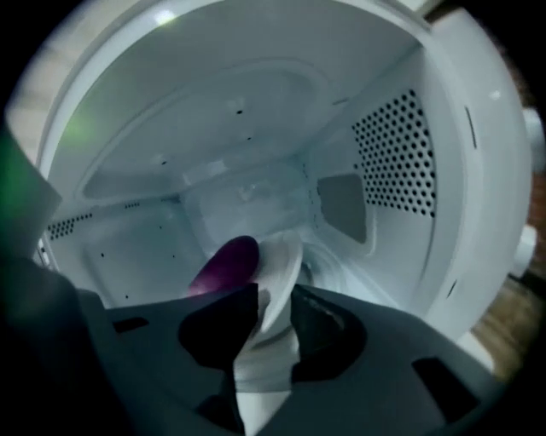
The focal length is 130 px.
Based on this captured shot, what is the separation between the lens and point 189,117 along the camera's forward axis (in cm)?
7.4

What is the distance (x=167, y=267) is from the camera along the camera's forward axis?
152mm

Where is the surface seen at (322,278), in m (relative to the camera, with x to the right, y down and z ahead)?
(0.062, 0.081, 0.152)

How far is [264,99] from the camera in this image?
0.083m

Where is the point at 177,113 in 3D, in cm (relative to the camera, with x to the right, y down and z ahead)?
(-7.0, -7.5, 6.4)

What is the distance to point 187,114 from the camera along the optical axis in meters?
0.070

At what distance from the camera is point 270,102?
88 millimetres

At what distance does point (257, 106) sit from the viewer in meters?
0.089

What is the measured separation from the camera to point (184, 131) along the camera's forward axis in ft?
0.283

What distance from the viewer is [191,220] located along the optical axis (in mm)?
226

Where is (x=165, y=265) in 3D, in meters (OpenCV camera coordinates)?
(-0.161, 0.072, 0.151)

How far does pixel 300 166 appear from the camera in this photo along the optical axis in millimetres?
235
